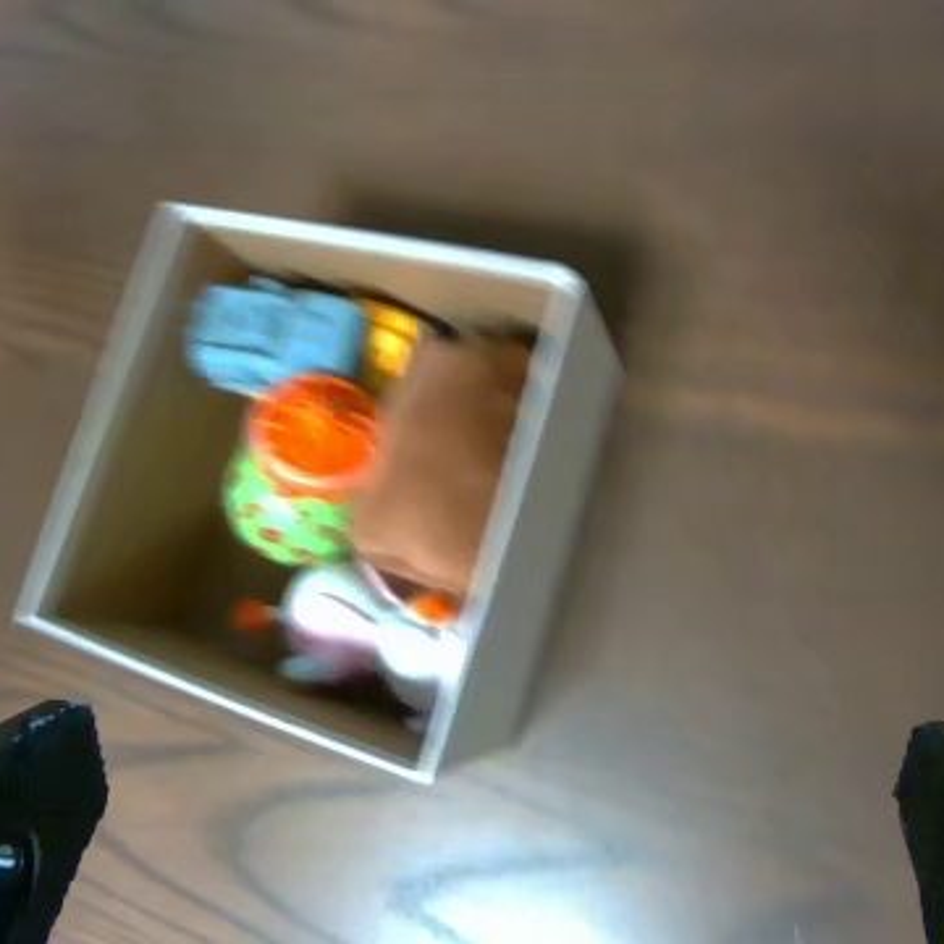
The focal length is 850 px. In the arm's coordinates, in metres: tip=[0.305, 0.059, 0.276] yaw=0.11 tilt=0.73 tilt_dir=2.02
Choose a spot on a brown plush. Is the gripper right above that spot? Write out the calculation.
Brown plush: pixel (452, 410)
Spot straight below the gripper: (691, 714)
Error right in the image ~ -0.077 m
Error up in the image ~ 0.113 m
Image right, in the arm's axes = (cos(yaw), sin(yaw)) = (cos(0.11), sin(0.11)) = (0.994, 0.110)
Image up, in the arm's axes = (-sin(yaw), cos(yaw)) = (-0.110, 0.994)
Move = error right * image right + error up * image up = -0.077 * (0.994, 0.110) + 0.113 * (-0.110, 0.994) = (-0.089, 0.104) m
New position = tip + move = (0.305, 0.059) + (-0.089, 0.104) = (0.216, 0.163) m
Distance to move = sqrt((-0.089)**2 + 0.104**2) = 0.137 m
Lined up (within 0.02 m)? 0.137 >= 0.02, so no
